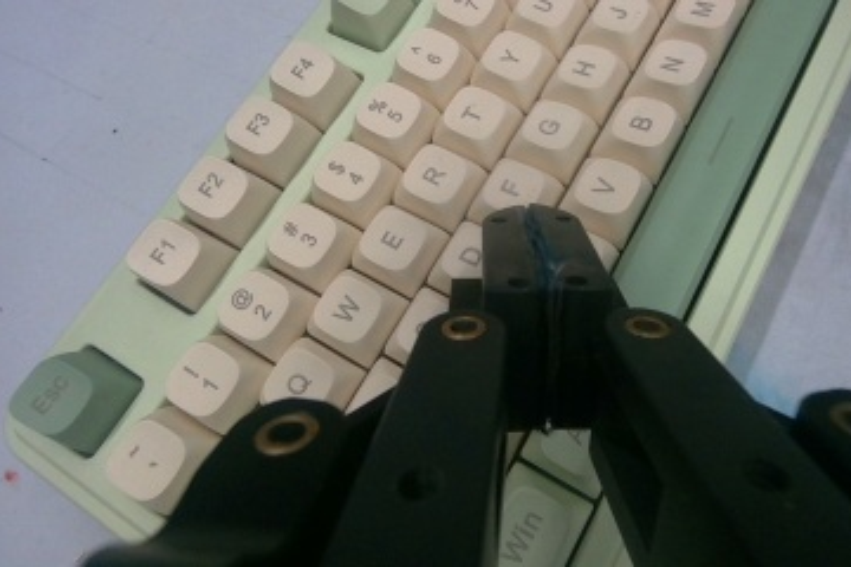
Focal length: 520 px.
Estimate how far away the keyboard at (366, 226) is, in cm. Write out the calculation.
Real span: about 20.0 cm
Opposite edges: (80, 316), (847, 77)
Span in the image = sqrt((847 - 80)^2 + (316 - 77)^2) = 803 px
Depth = focal length * real span / span in the image = 520 * 20.0 / 803 = 13.0 cm
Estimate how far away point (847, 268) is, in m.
0.130
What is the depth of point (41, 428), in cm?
10.8
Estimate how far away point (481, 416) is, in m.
0.060
